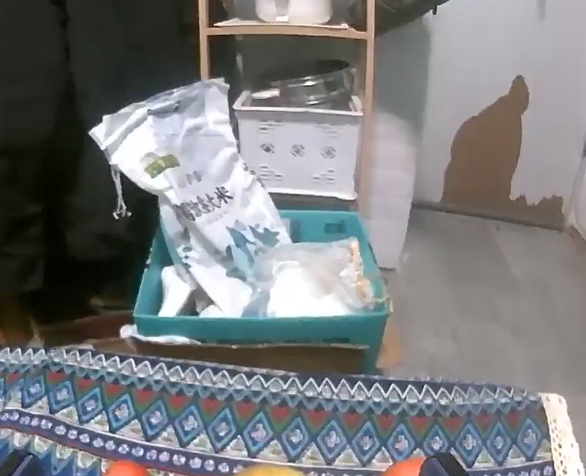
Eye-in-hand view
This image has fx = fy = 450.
[request] How far away from the viewer does point (481, 146) sit (cm)? Answer in JSON.
[reply] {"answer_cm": 156.8}
[request] What is the depth value of point (517, 352) (cm)? Answer in JSON.
[reply] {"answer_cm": 105.2}
[request] How far is point (343, 210) from where the picture was taken (cm)? Answer in JSON.
[reply] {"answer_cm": 84.5}
[request] what depth is point (537, 461) at
Answer in cm. Answer in JSON.
[reply] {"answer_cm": 36.8}
[request] Relative to the camera, is point (221, 271) nearer than point (484, 330)? Answer in JSON.
[reply] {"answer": true}
